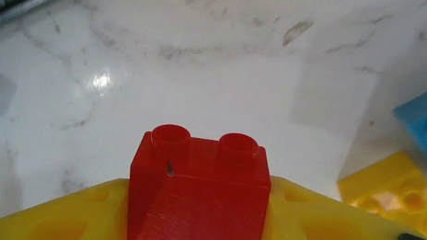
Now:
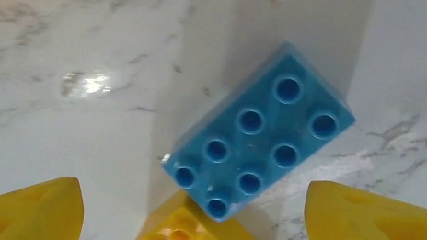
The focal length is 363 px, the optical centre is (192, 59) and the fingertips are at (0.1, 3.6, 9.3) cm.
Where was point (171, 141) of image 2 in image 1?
[392, 106]
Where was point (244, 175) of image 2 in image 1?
out of view
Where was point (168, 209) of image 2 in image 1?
[385, 173]
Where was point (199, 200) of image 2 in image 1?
out of view
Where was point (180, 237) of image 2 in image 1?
[414, 200]
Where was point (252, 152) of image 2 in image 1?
out of view
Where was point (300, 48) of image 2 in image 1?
out of view
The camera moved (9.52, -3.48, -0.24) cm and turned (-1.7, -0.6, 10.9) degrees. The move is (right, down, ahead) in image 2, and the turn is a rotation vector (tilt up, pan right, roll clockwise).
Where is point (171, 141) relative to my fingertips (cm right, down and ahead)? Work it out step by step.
In image 1: (392, 106)
Lens distortion: small
With the camera's turn undone = (392, 106) rotated by (1.7, 0.6, -10.9) degrees = (401, 56)
Shift in x = 401 - 171 = 230 px
Pixels from centre = 401 - 192 = 209 px
Depth = (focal length * move right - pixels from centre * move ahead) / shift = (363 * 9.52 - 209 * (-0.24)) / 230 = (3455.76 - (-50.16)) / 230 = 3505.92 / 230 = 15.2 cm
Right of the camera = (x - centre x) * depth / focal length = (171 - 192) * 15.2 / 363 = -0.9 cm
Down from the camera = (y - centre y) * depth / focal length = (141 - 59) * 15.2 / 363 = 3.4 cm
Offset = (right, down, depth) - fingertips = (-0.9, 3.4, 15.2) - (0.1, 3.6, 9.3) = (-1.0, -0.2, 5.9) cm
Between the fingers? no
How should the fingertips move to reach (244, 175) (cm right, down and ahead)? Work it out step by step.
In image 1: out of view, so can't triangulate
Estimated depth ~ 12.5 cm
Right of the camera = (x - centre x) * depth / focal length = (244 - 192) * 12.5 / 363 = 1.8 cm
Down from the camera = (y - centre y) * depth / focal length = (175 - 59) * 12.5 / 363 = 4.0 cm
Offset = (right, down, depth) - fingertips = (1.8, 4.0, 12.5) - (0.1, 3.6, 9.3) = (1.7, 0.4, 3.2) cm
Between the fingers? no
